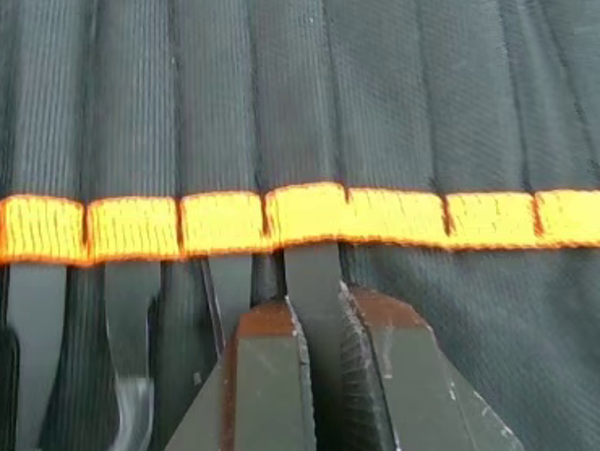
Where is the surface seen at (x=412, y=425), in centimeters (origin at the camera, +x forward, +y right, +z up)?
(6.5, 1.1, -2.0)

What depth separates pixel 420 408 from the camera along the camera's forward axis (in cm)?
6.7

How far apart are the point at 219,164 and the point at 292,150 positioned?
0.041ft

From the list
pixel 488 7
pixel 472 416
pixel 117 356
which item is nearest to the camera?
pixel 472 416

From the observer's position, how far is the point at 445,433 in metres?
0.06

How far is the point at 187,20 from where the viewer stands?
0.375 ft

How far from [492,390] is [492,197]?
32 millimetres

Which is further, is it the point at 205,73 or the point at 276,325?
the point at 205,73

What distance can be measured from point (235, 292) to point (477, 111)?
5.5 centimetres

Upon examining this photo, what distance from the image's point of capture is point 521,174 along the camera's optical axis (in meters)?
0.11

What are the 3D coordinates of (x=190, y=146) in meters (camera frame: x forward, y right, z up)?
(0.106, -0.018, 0.013)

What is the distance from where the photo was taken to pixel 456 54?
119mm

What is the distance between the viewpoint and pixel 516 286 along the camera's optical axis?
10.8 cm

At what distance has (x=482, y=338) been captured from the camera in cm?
10.4

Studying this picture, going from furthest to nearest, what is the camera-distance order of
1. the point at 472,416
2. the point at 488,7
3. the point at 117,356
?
the point at 488,7
the point at 117,356
the point at 472,416

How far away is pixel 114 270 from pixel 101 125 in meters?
0.03

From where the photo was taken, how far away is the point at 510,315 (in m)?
0.11

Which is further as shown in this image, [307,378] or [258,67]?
[258,67]

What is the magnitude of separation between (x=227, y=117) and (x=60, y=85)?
0.03 metres

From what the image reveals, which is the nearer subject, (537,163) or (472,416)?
(472,416)

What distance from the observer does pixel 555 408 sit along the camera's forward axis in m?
0.10

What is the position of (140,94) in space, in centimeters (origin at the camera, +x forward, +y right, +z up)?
(10.6, -2.7, 2.2)

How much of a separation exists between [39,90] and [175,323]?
0.143 ft
